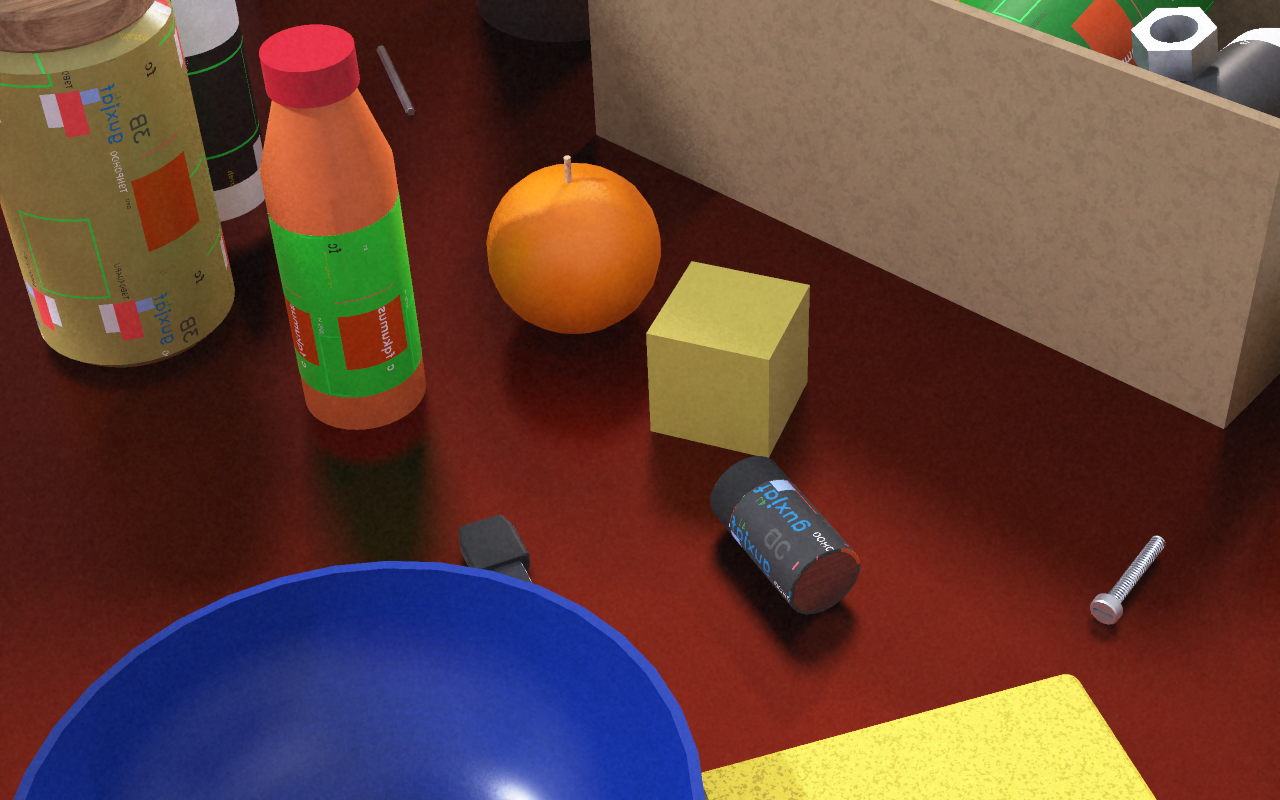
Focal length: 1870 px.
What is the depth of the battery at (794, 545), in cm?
60.5
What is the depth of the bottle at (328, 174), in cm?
66.5
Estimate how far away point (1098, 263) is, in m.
0.648
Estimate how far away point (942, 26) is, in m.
0.643
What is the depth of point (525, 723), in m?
0.529
